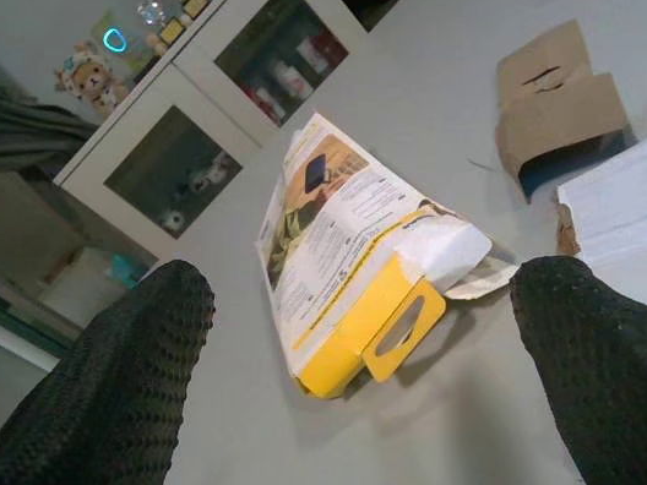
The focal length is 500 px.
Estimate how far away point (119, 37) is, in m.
1.20
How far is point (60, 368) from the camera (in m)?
0.07
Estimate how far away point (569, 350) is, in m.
0.08
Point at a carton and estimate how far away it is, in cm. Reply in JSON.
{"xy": [351, 244], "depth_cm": 23.5}
